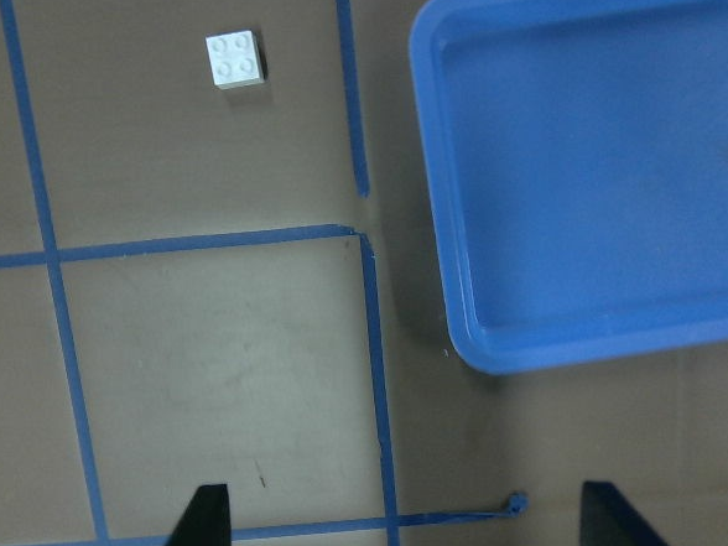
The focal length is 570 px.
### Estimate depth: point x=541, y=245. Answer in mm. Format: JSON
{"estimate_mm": 438}

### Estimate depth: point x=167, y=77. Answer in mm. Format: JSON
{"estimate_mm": 420}

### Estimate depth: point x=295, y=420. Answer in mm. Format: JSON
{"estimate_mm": 459}

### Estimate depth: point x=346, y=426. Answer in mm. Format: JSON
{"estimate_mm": 460}

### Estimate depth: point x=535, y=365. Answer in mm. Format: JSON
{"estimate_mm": 420}

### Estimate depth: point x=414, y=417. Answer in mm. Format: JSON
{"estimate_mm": 459}

